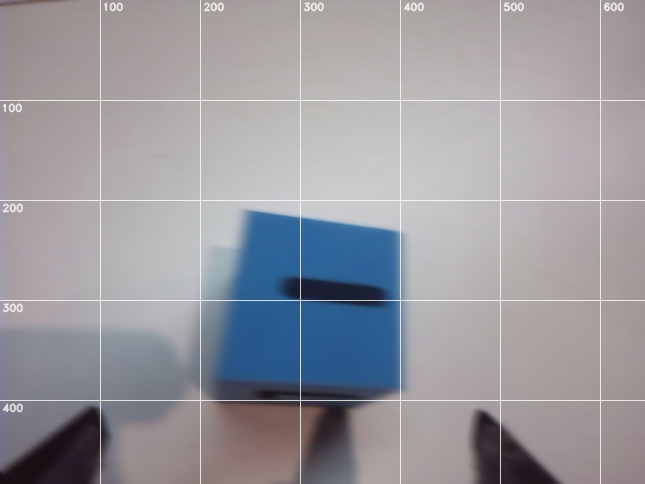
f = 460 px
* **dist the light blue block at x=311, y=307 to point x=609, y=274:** 16.8 cm.
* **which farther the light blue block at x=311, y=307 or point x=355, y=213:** Point x=355, y=213.
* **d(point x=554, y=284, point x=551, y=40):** 17.3 cm.
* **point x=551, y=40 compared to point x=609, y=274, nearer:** Point x=609, y=274.
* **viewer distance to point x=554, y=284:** 21.3 cm.
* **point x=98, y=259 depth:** 17.1 cm.
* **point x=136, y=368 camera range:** 15.9 cm.
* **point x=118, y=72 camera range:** 20.8 cm.
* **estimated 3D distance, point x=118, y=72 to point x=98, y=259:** 9.2 cm.
